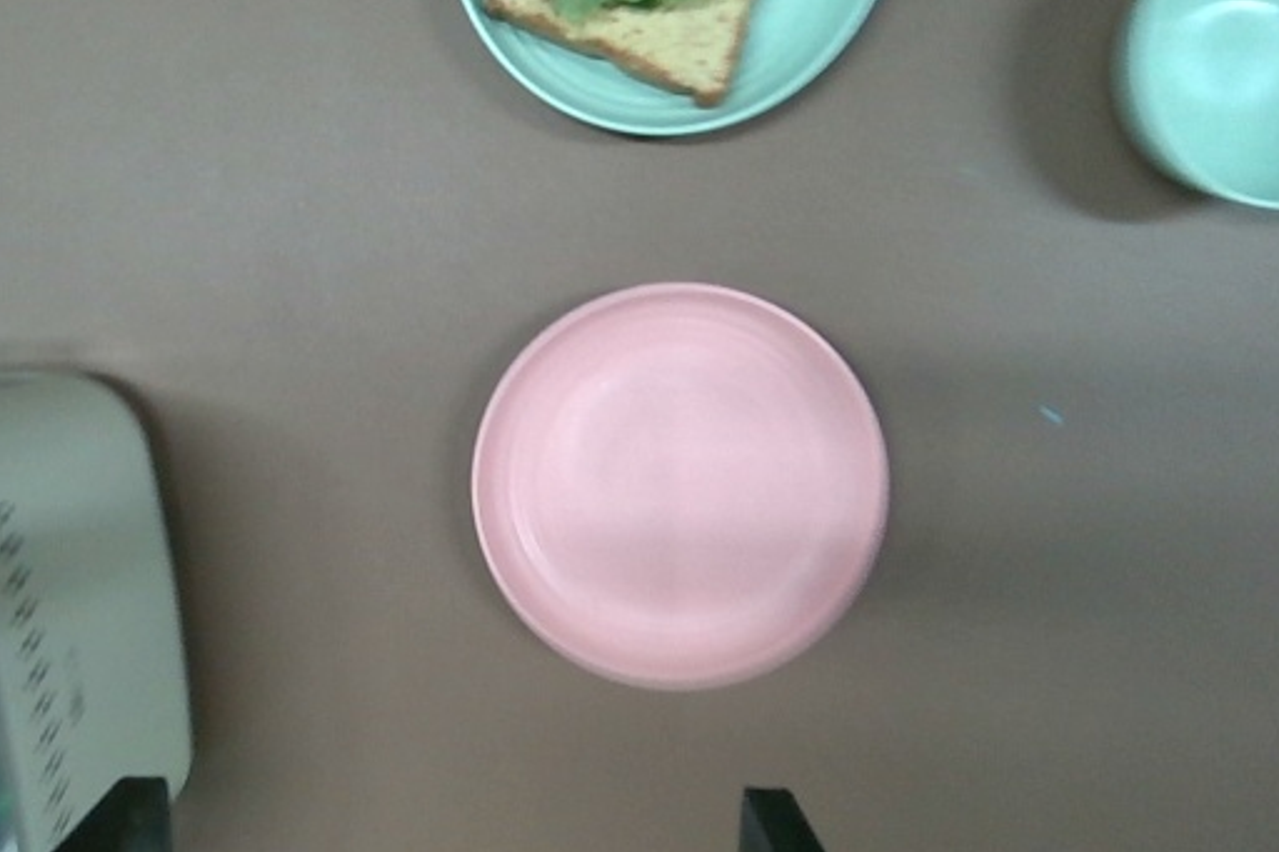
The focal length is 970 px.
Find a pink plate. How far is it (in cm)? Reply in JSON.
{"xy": [680, 483], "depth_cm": 48.9}
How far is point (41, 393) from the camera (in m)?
0.449
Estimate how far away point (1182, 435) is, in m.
0.465
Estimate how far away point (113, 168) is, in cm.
48.5
